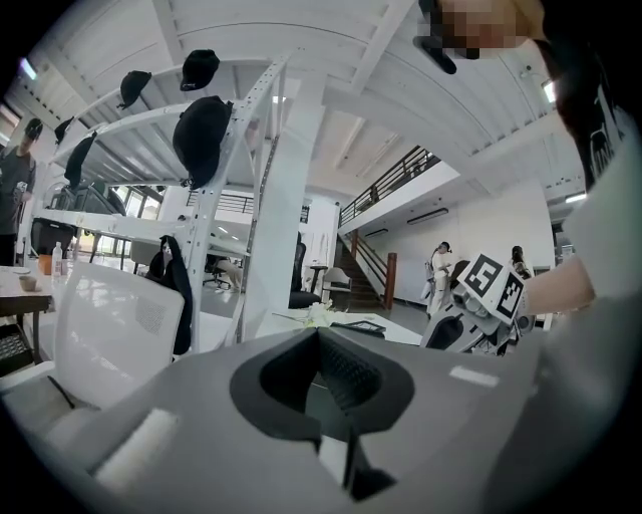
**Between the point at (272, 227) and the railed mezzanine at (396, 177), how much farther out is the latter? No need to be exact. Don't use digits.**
Two hundred eighty-six centimetres.

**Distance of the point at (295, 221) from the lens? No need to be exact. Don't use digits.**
Seventy-nine centimetres.

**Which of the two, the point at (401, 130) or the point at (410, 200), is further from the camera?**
The point at (410, 200).

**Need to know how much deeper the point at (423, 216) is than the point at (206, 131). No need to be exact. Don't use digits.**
Three hundred twenty-seven centimetres.

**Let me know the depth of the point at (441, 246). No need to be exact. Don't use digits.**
Two hundred sixty centimetres.

